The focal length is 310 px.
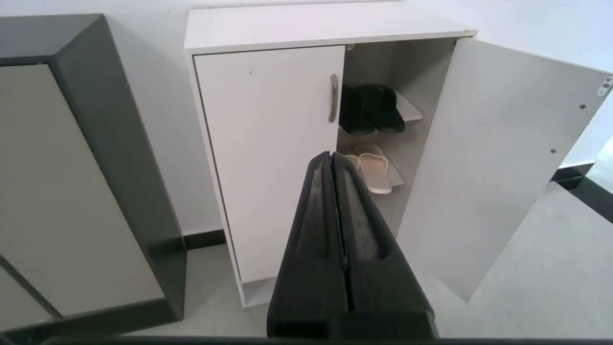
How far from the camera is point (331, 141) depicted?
0.623m

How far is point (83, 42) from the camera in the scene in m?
0.532

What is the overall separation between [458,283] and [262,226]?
19.21 inches

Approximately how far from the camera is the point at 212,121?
0.539m

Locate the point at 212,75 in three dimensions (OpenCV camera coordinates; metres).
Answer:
(-0.141, -0.156, 0.491)

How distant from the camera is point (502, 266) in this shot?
3.481ft

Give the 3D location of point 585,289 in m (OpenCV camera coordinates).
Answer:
(0.930, 0.374, 1.041)

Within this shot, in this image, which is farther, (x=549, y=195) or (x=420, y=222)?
(x=549, y=195)

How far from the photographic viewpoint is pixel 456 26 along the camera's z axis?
0.559m

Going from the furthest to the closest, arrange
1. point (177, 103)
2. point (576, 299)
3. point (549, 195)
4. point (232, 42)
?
point (549, 195) → point (576, 299) → point (177, 103) → point (232, 42)

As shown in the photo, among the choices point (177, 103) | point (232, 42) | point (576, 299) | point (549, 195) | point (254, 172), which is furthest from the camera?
point (549, 195)

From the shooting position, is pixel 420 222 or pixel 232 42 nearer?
pixel 232 42

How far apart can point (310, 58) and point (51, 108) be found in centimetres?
39.6

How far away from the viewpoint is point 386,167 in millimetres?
872

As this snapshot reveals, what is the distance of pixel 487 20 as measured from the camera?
873 mm

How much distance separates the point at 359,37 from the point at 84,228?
620mm

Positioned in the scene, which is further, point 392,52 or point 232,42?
point 392,52

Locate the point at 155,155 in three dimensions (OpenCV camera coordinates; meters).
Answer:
(-0.398, -0.056, 0.856)

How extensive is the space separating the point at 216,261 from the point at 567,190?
4.950ft

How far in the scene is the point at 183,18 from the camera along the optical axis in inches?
26.53

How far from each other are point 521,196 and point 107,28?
85.3 cm

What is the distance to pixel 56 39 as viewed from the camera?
1.606ft

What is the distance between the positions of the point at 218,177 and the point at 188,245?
0.577 m
